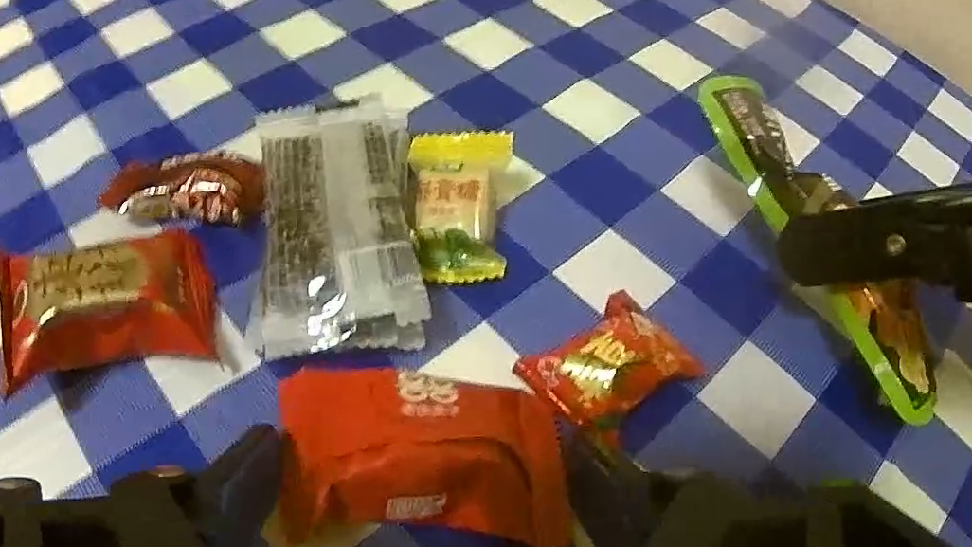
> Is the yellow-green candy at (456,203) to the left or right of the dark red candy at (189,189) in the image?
right
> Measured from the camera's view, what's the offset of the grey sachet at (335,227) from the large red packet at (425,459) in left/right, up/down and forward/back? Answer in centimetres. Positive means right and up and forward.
-2.4, 5.1, 4.5
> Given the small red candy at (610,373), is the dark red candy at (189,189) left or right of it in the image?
left
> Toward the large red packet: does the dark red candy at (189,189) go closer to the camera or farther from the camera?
closer
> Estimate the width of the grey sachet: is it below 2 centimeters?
No
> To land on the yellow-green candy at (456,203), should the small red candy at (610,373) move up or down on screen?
up
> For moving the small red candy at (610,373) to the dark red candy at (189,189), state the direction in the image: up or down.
up
